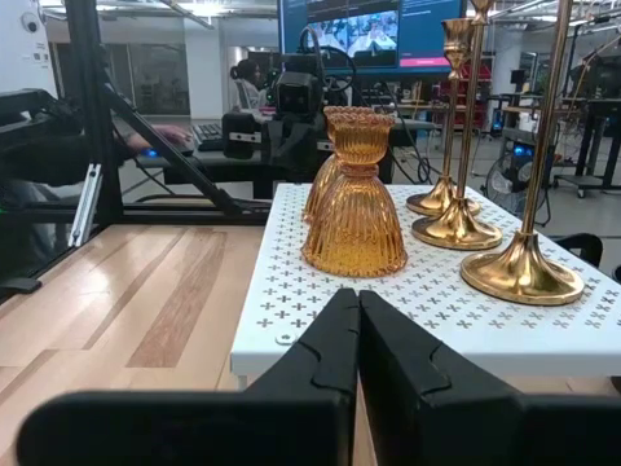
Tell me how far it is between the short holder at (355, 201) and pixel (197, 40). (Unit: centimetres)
About 419.3 cm.
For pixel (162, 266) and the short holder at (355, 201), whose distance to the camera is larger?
It would be pixel (162, 266).
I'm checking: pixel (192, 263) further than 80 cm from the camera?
No
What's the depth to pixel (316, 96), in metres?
About 0.554 m from the camera.
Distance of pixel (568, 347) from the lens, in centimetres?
Approximately 18.2 cm.
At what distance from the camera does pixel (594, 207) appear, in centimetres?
About 387.6 cm from the camera.
